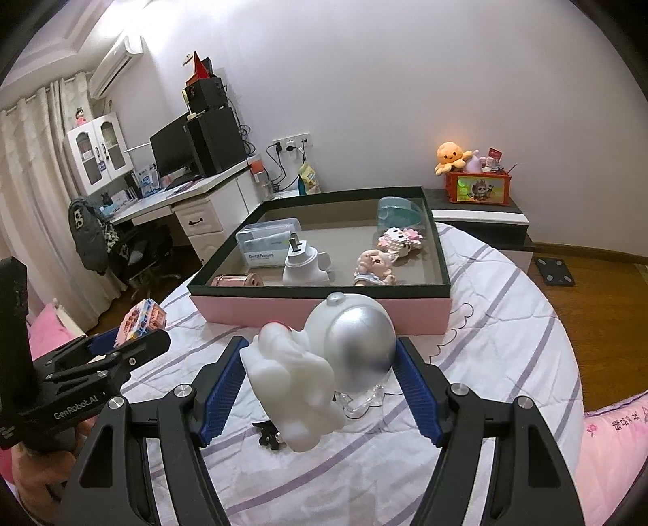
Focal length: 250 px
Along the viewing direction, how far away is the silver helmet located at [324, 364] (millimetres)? 75 millimetres
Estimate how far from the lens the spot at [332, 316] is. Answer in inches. 3.7 inches
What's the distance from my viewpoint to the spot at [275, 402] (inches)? 2.9 inches
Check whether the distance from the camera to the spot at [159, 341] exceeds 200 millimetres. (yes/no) no
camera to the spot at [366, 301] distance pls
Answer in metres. 0.103 metres
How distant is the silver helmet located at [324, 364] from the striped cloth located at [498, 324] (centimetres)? 21.0 centimetres
